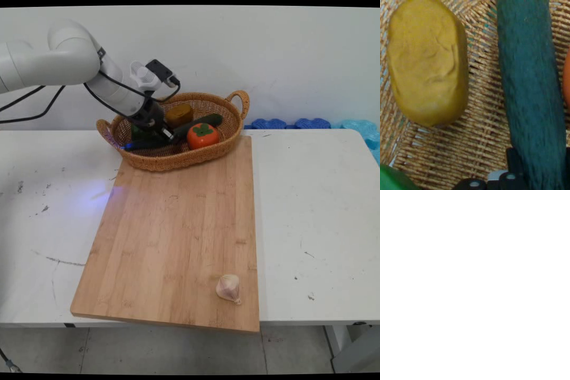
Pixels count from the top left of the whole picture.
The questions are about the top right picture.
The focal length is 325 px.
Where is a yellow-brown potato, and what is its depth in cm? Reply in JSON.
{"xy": [430, 64], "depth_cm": 20.4}
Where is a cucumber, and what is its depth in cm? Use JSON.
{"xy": [529, 81], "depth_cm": 18.3}
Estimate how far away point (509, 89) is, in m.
0.189
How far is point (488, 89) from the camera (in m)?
0.254
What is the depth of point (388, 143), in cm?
24.6
